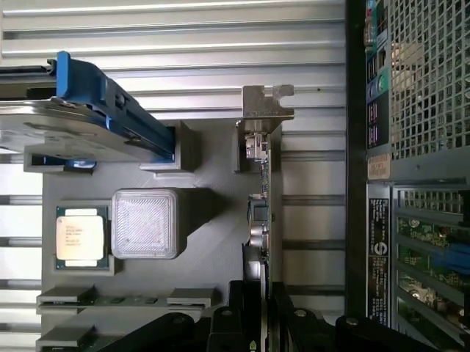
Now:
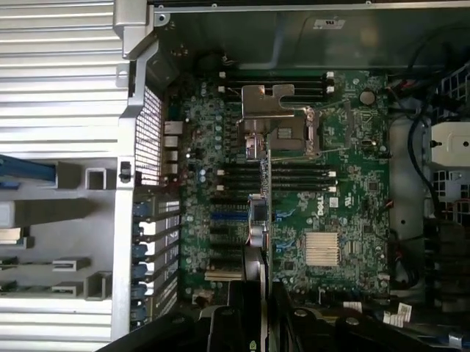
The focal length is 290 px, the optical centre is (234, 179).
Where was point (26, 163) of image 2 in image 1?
[147, 115]
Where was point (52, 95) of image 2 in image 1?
[146, 17]
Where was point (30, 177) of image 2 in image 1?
[148, 143]
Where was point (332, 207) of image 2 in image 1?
out of view
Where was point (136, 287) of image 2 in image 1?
out of view
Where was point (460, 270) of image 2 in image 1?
out of view
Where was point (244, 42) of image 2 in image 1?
out of view
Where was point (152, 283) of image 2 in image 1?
out of view
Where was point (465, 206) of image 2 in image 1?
out of view
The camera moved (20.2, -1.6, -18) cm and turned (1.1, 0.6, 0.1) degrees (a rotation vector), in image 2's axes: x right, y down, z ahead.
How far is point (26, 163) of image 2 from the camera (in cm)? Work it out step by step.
Same point in image 1: (147, 115)
Lens distortion: small
Without the rotation = (147, 115) rotated by (-1.1, -0.6, -0.1) degrees = (144, 121)
Shift in x = 144 - 26 = 118 px
Pixels from centre = 144 - 234 = -90 px
Depth = (focal length * move right - pixels from centre * move ahead) / shift = (290 * 20.2 - (-90) * (-18)) / 118 = (5858 - 1620) / 118 = 4238 / 118 = 35.9 cm
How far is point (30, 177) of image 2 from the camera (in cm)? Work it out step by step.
Same point in image 1: (148, 143)
Lens distortion: small
Without the rotation = (148, 143) rotated by (-1.1, -0.6, -0.1) degrees = (145, 149)
Shift in x = 145 - 30 = 115 px
Pixels from centre = 145 - 234 = -89 px
Depth = (focal length * move right - pixels from centre * move ahead) / shift = (290 * 20.2 - (-89) * (-18)) / 115 = (5858 - 1602) / 115 = 4256 / 115 = 37.0 cm
